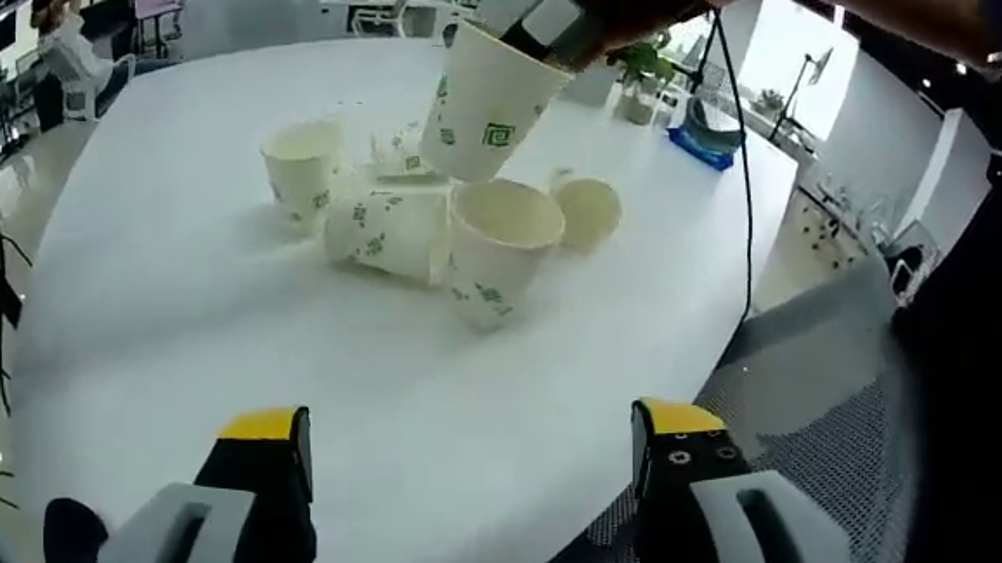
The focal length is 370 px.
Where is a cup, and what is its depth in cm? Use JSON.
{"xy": [496, 90], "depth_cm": 17.9}
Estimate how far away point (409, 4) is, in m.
2.543
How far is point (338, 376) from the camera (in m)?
0.213
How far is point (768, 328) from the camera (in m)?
0.288
